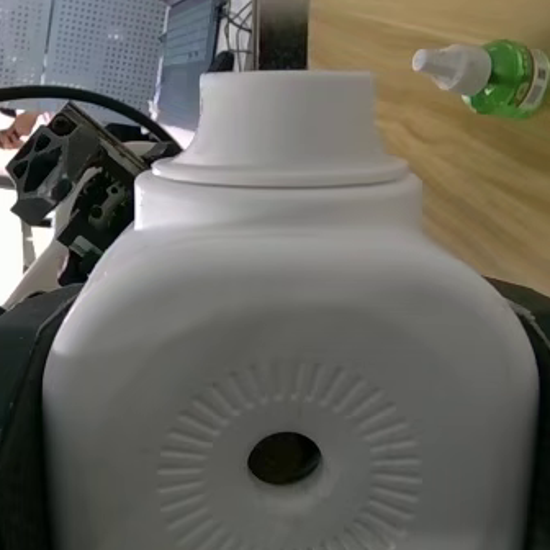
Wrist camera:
Of the bottle and the white cap located at <462, 67>, the more compact one in real life is the white cap.
To sit at the horizontal centre of the frame, the white cap located at <462, 67> should move left.
